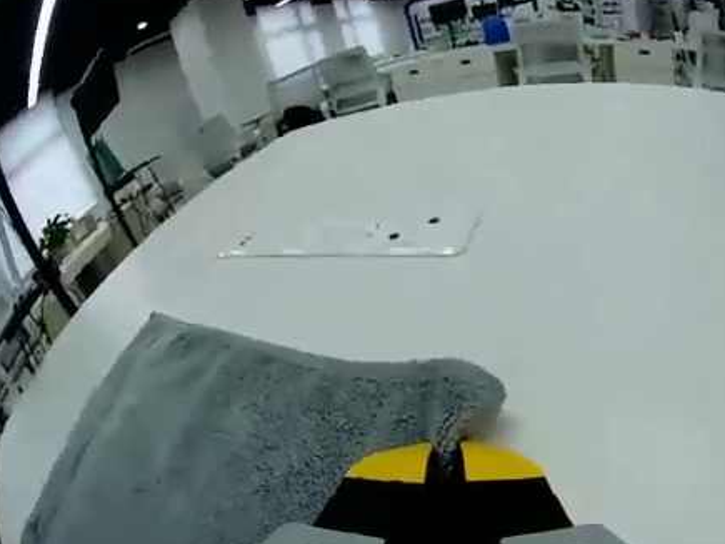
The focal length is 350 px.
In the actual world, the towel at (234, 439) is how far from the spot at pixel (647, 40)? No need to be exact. about 2520 mm
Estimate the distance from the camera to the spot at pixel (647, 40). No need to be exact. about 1255 mm
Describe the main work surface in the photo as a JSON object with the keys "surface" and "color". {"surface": "table", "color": "white"}
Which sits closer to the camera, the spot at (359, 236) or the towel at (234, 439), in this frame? the towel
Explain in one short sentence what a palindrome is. A palindrome is a word or phrase that reads the same forwards and backwards.
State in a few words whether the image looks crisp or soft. Soft and slightly blurry
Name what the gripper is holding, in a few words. A gray fuzzy cloth
